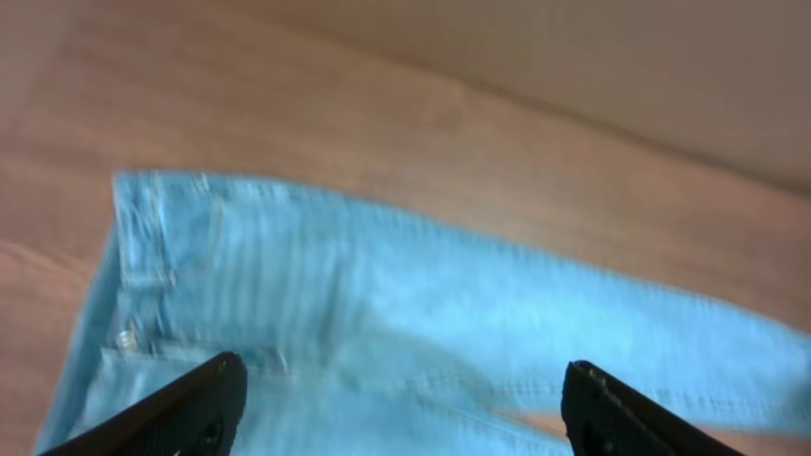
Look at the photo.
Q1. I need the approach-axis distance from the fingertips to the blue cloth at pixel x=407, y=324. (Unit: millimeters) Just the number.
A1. 320

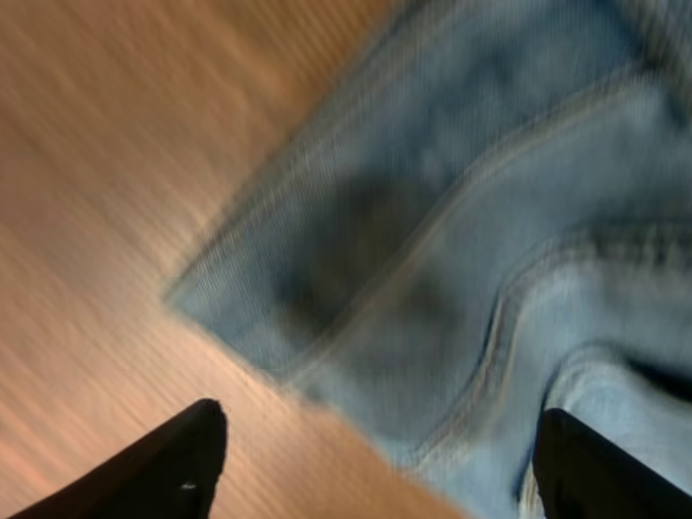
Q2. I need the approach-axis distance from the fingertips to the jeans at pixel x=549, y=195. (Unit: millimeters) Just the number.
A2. 72

